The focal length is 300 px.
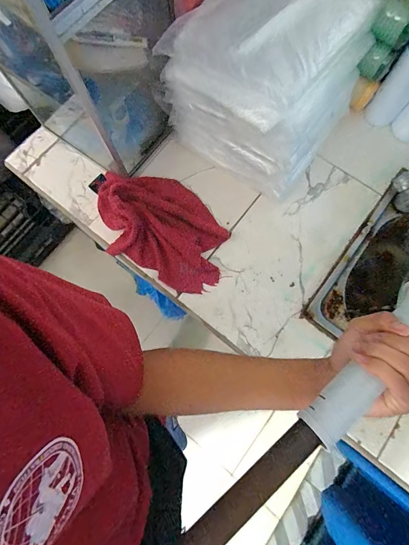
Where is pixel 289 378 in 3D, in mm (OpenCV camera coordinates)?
(96, 117, 351)

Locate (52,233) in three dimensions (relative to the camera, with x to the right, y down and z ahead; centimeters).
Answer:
(-65.8, -17.8, 131.0)

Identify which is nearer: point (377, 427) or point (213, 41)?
point (213, 41)

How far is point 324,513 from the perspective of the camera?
1143 millimetres

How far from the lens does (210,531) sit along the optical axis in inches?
9.90

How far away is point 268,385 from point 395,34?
55.3 centimetres

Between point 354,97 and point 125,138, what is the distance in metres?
0.44

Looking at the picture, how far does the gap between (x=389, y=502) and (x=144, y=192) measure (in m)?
1.19

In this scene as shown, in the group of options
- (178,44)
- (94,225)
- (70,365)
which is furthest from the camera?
(94,225)

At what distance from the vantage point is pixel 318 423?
0.898 feet

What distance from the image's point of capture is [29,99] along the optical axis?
21.83 inches

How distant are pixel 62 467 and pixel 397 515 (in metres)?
1.16

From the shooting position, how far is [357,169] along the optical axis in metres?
0.59

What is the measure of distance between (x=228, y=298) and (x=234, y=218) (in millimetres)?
151

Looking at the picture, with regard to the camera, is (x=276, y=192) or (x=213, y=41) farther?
(x=276, y=192)

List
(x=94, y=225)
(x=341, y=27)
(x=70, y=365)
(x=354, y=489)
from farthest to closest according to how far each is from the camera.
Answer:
(x=354, y=489) > (x=94, y=225) > (x=341, y=27) > (x=70, y=365)

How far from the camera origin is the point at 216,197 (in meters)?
0.58

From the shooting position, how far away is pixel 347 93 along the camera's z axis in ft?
1.59

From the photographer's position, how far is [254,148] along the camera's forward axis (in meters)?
0.47

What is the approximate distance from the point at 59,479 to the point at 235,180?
512mm

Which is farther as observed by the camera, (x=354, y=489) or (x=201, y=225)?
(x=354, y=489)

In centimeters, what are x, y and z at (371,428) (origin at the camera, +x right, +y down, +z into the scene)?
(26.1, 24.0, 49.3)

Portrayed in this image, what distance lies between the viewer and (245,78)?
0.40 meters
